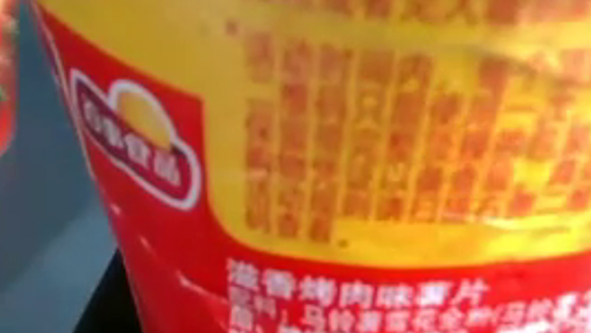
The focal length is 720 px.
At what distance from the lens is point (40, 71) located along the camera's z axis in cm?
38.2

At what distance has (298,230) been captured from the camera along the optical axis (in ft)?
0.17

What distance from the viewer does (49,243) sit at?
30.8cm

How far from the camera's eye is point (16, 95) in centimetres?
33.8

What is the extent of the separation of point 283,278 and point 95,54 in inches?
0.83

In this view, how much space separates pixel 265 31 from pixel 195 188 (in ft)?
0.05

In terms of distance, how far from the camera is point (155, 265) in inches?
2.37

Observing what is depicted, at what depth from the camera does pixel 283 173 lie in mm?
48

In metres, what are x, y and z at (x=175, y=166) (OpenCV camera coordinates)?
(-0.009, 0.000, 0.051)

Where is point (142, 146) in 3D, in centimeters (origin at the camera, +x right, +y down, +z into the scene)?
(-1.1, -0.1, 5.2)

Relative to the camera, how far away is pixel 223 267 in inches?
2.18

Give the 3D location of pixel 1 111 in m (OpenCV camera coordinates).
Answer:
(-0.133, -0.025, 0.320)

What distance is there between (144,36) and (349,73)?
0.01m

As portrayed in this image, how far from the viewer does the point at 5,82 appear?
31.4 cm

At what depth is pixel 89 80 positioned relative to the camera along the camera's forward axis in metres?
0.05
